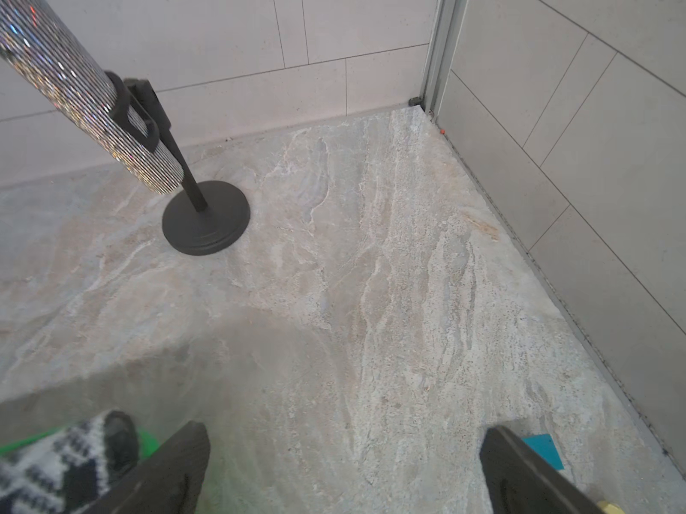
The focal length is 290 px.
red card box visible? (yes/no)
no
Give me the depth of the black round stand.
0.383 m
